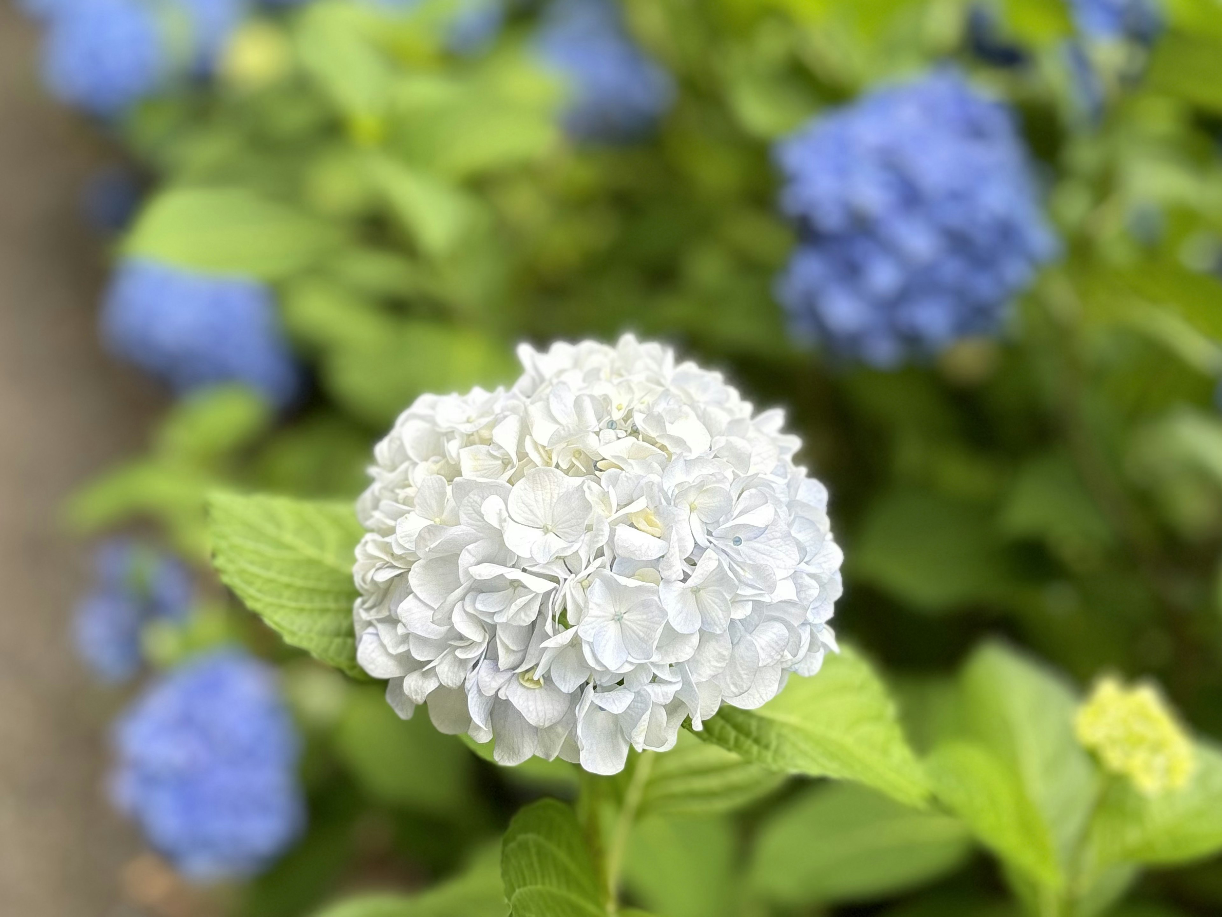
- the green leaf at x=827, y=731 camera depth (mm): 580
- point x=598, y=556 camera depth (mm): 521
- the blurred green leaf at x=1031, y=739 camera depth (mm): 752
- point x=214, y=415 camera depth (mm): 1113
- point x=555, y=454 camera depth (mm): 533
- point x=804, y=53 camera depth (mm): 989
